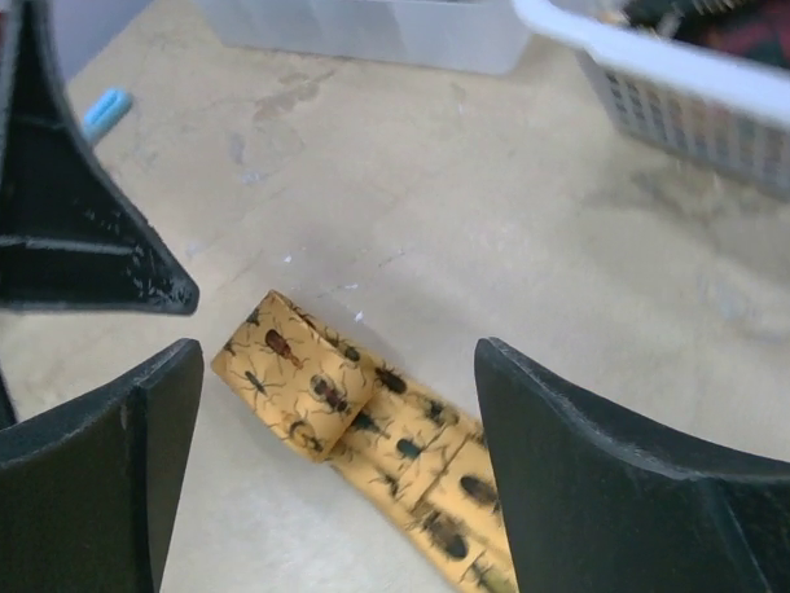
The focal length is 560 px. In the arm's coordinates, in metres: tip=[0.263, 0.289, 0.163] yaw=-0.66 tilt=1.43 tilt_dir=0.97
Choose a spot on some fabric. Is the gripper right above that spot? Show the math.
Fabric: pixel (354, 414)
Going straight down, the gripper lands at: (461, 463)
Gap right in the image ≈ -0.046 m
Gap up in the image ≈ 0.024 m
Image right, in the arm's axes = (cos(yaw), sin(yaw)) = (cos(-0.66), sin(-0.66)) = (0.790, -0.613)
Image up, in the arm's axes = (-sin(yaw), cos(yaw)) = (0.613, 0.790)
Move = gap right × image right + gap up × image up = -0.046 × (0.790, -0.613) + 0.024 × (0.613, 0.790) = (-0.022, 0.047) m
New position = tip + move = (0.263, 0.289) + (-0.022, 0.047) = (0.241, 0.336) m
Length of the move = √((-0.022)² + 0.047²) = 0.052 m
Lined up (within 0.02 m)? 0.052 ≥ 0.02, so no
